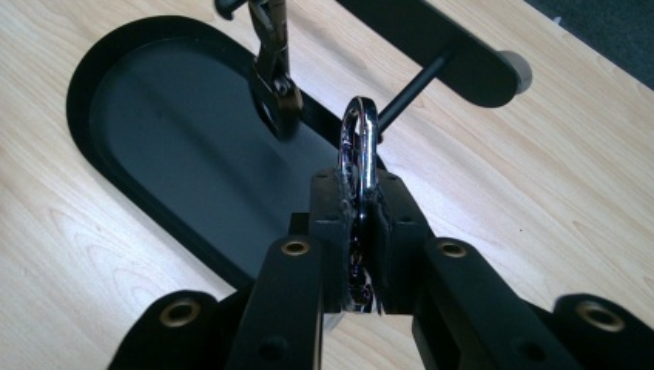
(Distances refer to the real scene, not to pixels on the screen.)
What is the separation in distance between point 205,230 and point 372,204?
0.719 ft

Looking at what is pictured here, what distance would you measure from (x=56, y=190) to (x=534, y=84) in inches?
17.85

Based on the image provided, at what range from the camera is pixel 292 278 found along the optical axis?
0.214ft

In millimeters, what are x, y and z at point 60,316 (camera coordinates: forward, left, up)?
(258, 205, -102)

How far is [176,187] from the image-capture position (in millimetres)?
284

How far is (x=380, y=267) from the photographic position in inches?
3.31

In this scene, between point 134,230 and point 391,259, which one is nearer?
point 391,259

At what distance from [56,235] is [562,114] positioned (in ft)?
1.55

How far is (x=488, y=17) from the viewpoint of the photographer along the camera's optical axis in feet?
1.15

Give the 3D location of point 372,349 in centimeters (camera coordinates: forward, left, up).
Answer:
(26.8, -3.7, -13.2)

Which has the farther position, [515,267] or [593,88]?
[593,88]

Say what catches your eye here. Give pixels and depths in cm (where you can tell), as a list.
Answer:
- black clip [273,85]
- bar peg [412,88]
- oval tray [101,70]: 29.4 cm
- key ring [360,147]

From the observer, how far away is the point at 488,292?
0.06 metres

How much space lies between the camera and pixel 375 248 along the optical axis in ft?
0.29

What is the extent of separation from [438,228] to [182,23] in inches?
11.42

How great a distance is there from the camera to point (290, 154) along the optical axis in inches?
11.68

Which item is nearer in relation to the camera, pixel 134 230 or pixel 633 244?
pixel 134 230

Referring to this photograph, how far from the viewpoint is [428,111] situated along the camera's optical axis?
0.32 metres
